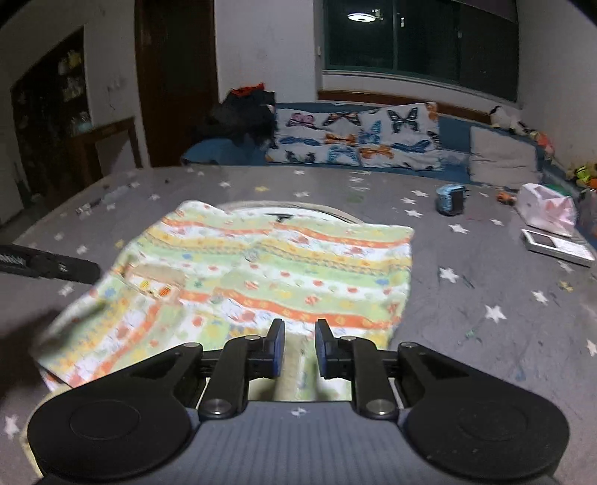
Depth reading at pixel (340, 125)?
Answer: 168.8 cm
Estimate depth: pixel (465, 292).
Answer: 24.5 cm
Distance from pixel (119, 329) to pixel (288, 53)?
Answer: 215.4 cm
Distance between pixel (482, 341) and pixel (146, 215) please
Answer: 48.3 cm
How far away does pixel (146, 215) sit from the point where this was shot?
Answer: 40.7 cm
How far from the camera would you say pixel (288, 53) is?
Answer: 165.2 cm
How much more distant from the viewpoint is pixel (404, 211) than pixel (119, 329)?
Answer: 19.2 cm
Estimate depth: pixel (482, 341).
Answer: 19.3 cm
